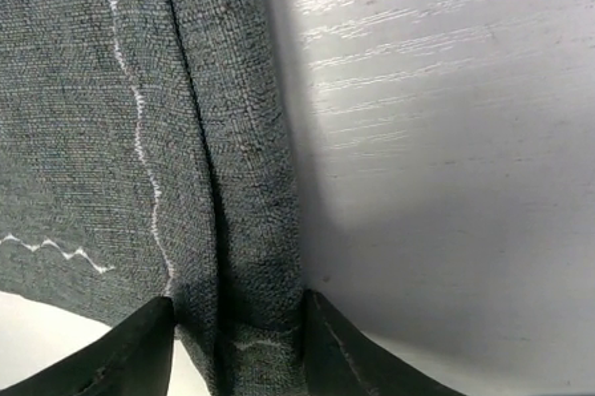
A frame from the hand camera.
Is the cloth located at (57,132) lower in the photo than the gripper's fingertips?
No.
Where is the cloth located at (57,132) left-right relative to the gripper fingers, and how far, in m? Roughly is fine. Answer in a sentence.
In the left-right direction, the cloth located at (57,132) is displaced from the claw by 0.05 metres left.
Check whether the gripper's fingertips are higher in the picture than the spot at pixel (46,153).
No.
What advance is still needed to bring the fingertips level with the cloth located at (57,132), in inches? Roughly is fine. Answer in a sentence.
Along the tool axis, the cloth located at (57,132) sits beyond the tool tip by 2 inches.
